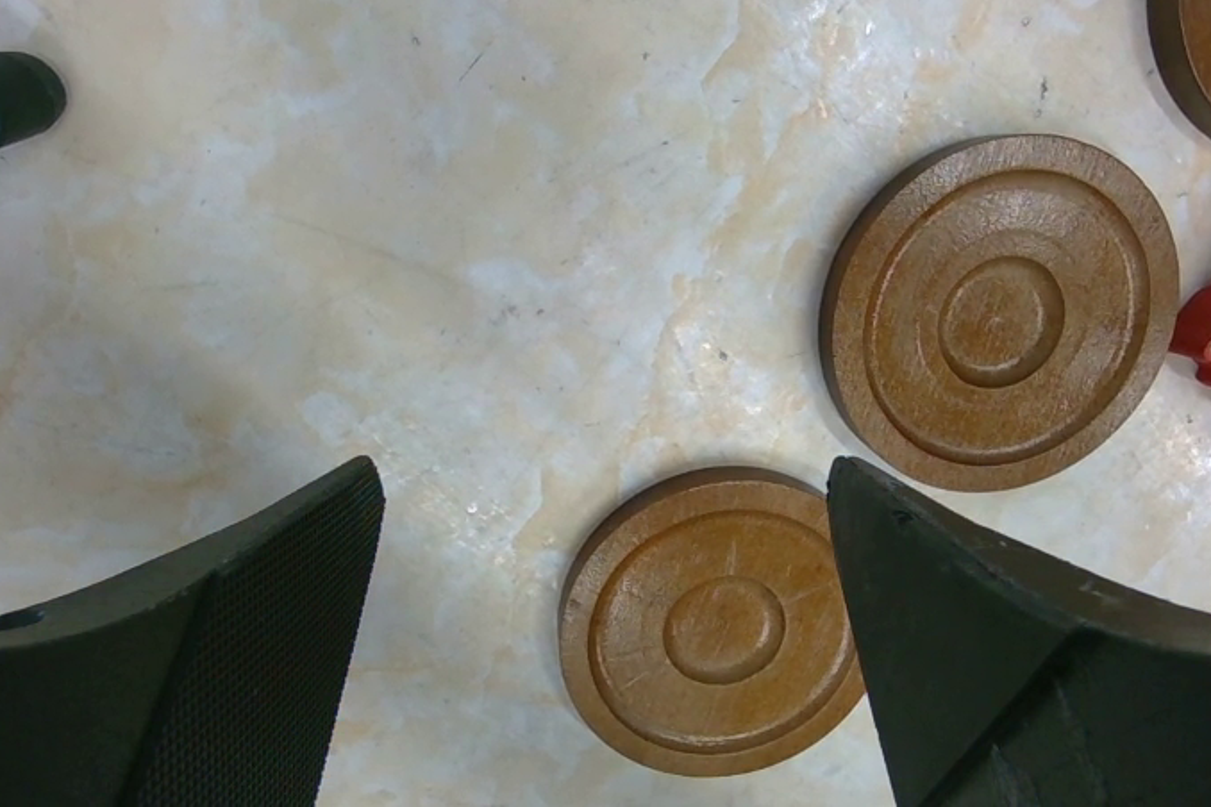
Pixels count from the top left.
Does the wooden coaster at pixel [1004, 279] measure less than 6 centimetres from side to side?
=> no
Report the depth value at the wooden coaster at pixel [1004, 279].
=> The depth is 23.3 centimetres.
